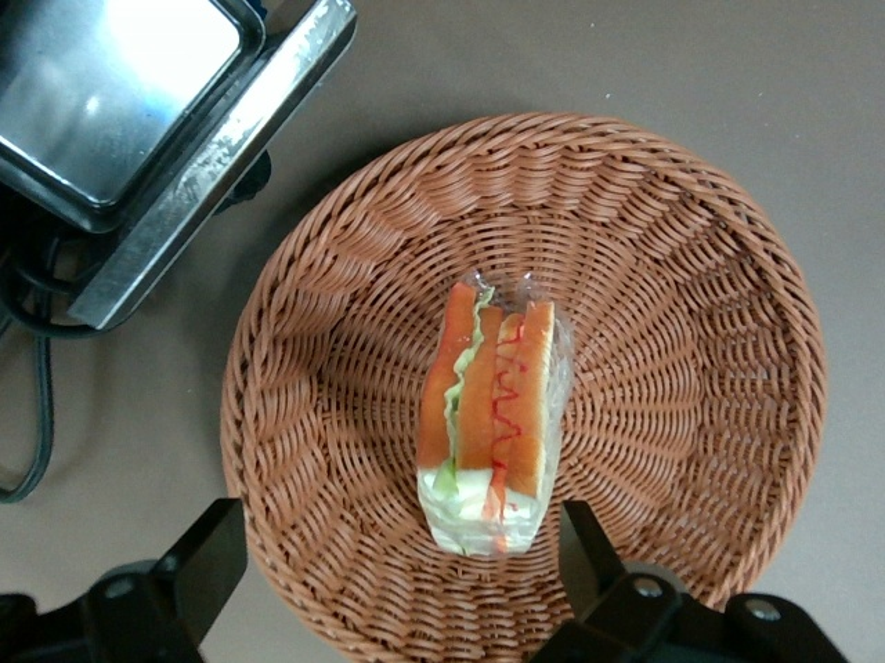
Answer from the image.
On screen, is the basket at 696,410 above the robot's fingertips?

yes

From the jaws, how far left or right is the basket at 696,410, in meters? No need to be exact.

0.16 m right

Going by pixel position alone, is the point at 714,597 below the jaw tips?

yes

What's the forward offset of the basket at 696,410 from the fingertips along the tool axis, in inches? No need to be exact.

6 in

